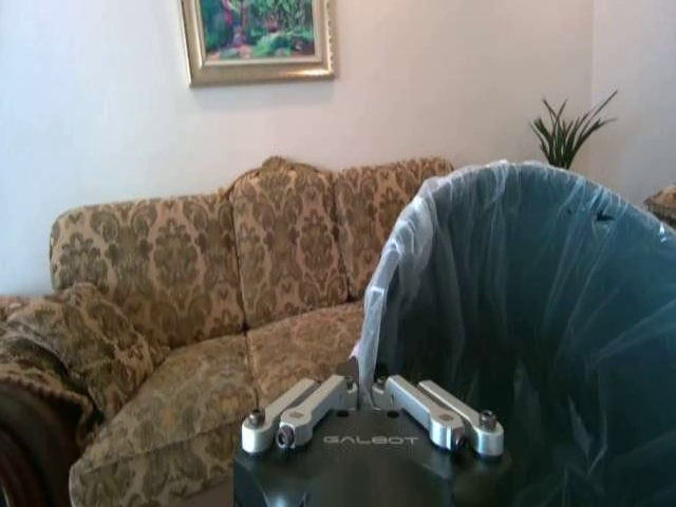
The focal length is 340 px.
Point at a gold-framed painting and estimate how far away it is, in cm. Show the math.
Location: (240, 41)
Endpoints: (185, 43), (330, 35)
Size in the image = sqrt((330 - 185)**2 + (43 - 35)**2) = 145 px
Actual size ~ 77.3 cm
Distance from the camera = focal length * actual size / size in the image = 340 * 77.3 / 145 = 181.3 cm
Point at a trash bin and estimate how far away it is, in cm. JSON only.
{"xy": [522, 289], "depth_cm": 27.0}
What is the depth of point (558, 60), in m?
2.545
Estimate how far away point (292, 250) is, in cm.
168.9
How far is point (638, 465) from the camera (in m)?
0.243
